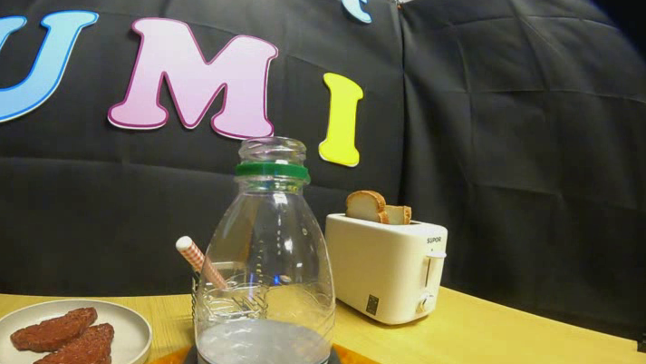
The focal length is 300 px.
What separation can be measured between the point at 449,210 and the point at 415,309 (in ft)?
2.154

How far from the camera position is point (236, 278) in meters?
0.100

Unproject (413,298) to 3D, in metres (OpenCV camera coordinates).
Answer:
(0.147, 0.196, 0.412)

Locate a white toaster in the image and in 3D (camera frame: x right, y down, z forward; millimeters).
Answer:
(387, 266), at (100, 140, 422)

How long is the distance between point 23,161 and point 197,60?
40.9cm

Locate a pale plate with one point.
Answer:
(2,339)

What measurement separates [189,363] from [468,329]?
471 mm

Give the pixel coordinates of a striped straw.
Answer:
(198,260)

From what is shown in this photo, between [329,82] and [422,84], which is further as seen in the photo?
[422,84]

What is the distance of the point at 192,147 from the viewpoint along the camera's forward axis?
1.738 ft

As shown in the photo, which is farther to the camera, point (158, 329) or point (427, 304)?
point (427, 304)

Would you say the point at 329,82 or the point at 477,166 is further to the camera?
the point at 477,166

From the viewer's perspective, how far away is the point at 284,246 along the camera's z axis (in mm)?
107

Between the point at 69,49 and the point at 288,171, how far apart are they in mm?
579

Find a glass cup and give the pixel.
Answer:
[225, 304]

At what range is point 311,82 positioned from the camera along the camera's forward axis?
76.6cm

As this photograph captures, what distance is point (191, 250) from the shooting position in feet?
0.732

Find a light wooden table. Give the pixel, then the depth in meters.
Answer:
(495,344), 0.339 meters

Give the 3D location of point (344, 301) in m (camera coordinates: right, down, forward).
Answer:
(0.045, 0.236, 0.480)

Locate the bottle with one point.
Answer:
[265, 317]

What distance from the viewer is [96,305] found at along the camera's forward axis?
0.279 meters

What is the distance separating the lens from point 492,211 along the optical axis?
879 mm

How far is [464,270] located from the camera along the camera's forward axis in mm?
905
